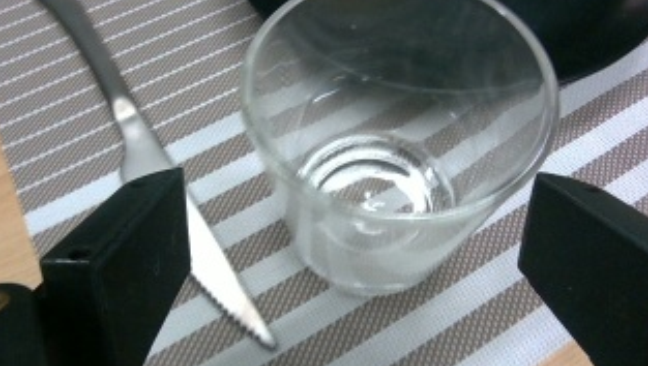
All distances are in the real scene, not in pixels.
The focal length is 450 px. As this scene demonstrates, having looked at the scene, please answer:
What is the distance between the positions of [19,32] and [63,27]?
0.083ft

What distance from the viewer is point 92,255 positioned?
0.065m

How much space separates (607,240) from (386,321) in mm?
98

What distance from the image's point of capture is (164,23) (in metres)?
0.229

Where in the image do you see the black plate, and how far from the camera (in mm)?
[601,19], 201 mm

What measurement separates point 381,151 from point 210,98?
0.083 meters

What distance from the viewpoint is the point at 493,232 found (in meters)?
0.177

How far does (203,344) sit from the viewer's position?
16.0 cm

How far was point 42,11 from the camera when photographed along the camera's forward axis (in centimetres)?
23.4

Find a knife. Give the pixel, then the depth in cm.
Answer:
(133, 143), 19.4 cm

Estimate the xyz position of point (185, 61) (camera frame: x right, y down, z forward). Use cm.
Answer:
(-6.8, -6.0, 21.8)

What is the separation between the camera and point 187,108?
20.5cm

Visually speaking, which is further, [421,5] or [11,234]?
[11,234]

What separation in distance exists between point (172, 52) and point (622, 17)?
0.676 feet

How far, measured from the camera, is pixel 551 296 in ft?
0.301

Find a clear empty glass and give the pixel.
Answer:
(400, 131)

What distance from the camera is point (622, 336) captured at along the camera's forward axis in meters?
0.076

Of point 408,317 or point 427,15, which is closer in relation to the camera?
point 427,15

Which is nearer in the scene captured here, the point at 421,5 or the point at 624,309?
the point at 624,309

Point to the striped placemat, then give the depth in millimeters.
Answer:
(601, 162), 190 millimeters

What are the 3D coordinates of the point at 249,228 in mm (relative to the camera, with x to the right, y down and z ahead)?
(-30, 18, 179)
